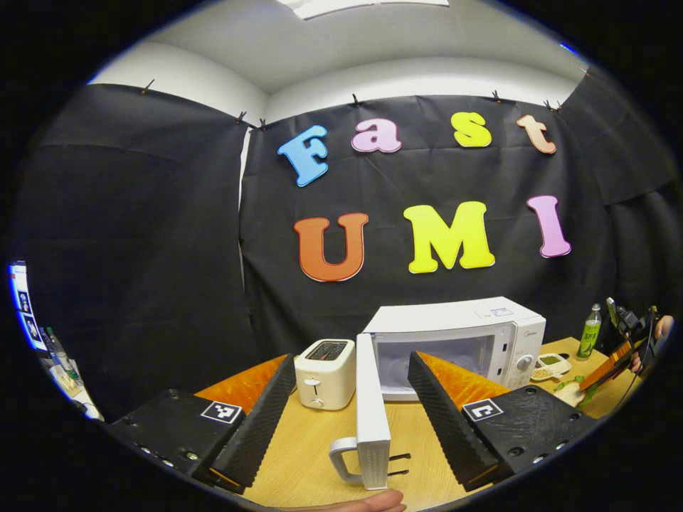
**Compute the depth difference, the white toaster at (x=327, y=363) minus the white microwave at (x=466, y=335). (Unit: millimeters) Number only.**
94

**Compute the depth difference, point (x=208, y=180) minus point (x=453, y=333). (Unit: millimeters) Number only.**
423

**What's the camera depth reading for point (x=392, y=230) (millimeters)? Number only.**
819

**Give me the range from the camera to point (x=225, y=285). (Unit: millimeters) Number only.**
817

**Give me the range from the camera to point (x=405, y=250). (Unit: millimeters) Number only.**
798

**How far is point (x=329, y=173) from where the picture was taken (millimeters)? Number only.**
910

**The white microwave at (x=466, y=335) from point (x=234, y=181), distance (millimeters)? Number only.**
1046

